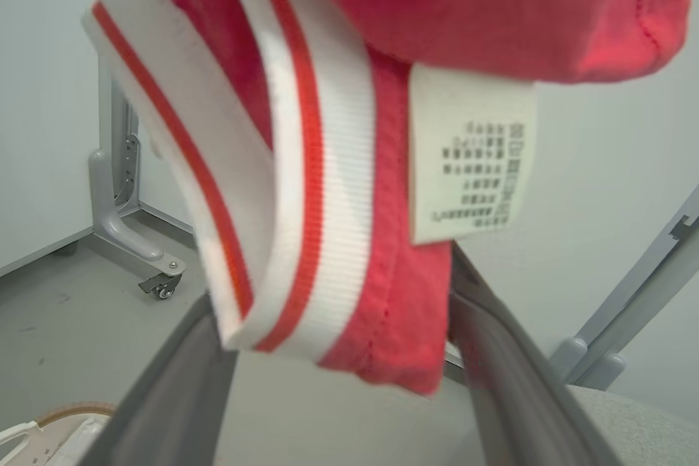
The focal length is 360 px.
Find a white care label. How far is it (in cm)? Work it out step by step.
Location: (459, 112)
Endpoints: (471, 233), (472, 73)
Size in the image = √((472 − 471)² + (233 − 73)²) = 160 px
Real size ≈ 3.5 cm
Distance = focal length × real size ÷ size in the image = 360 × 3.5 ÷ 160 = 7.9 cm
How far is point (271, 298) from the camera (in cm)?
7.0
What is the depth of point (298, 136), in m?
0.07
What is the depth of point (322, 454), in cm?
57.5
